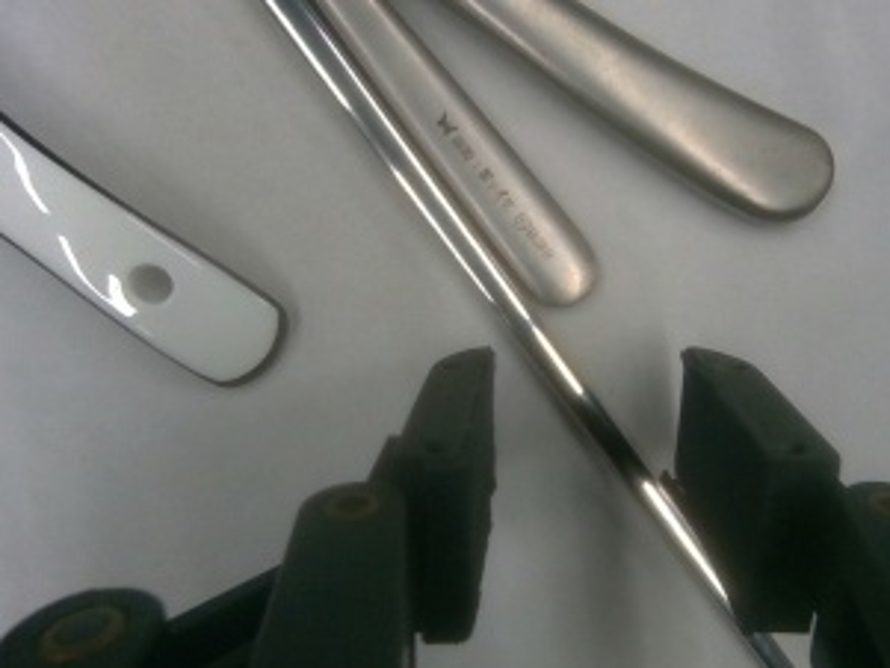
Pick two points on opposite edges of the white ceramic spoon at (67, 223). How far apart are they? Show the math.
Real size: about 1.4 cm
Edges: (41, 260), (95, 186)
Apparent size = sqrt((95 - 41)^2 + (260 - 186)^2) = 92 px
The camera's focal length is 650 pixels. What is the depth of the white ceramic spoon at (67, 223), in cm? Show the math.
Distance from the camera = focal length * real size / apparent size = 650 * 1.4 / 92 = 9.9 cm
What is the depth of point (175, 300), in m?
0.100
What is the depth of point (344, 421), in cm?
11.2
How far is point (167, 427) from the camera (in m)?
0.110
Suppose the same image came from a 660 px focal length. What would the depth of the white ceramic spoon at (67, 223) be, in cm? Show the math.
Distance from the camera = focal length * real size / apparent size = 660 * 1.4 / 92 = 10.0 cm
